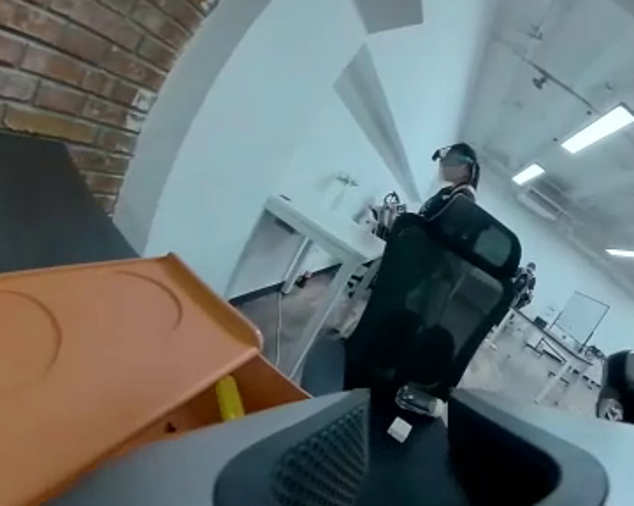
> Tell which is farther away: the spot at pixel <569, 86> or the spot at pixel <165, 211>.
The spot at pixel <569, 86>.
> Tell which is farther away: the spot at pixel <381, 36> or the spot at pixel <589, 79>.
The spot at pixel <589, 79>.
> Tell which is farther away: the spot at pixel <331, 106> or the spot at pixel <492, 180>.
The spot at pixel <492, 180>.
